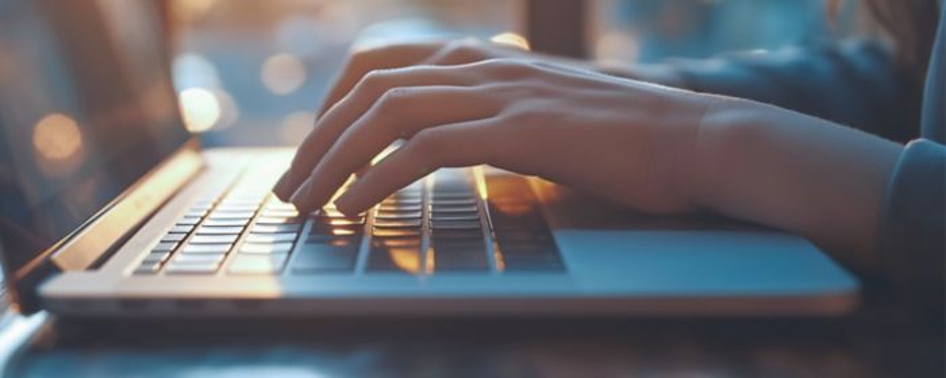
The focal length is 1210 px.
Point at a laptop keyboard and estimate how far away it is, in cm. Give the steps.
Location: (364, 238)
Endpoints: (157, 242), (546, 226)
Size in pixels = sqrt((546 - 157)^2 + (242 - 226)^2) = 389 px
Physical size ≈ 11.4 cm
Distance from the camera = focal length * physical size / size in pixels = 1210 * 11.4 / 389 = 35.5 cm
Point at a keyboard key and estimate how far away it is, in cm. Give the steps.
Location: (323, 259)
Endpoints: (289, 263), (356, 255)
Size in pixels = sqrt((356 - 289)^2 + (263 - 255)^2) = 67 px
Physical size ≈ 1.8 cm
Distance from the camera = focal length * physical size / size in pixels = 1210 * 1.8 / 67 = 32.5 cm
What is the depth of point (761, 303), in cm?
30.1
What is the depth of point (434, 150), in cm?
36.5
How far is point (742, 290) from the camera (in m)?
0.30
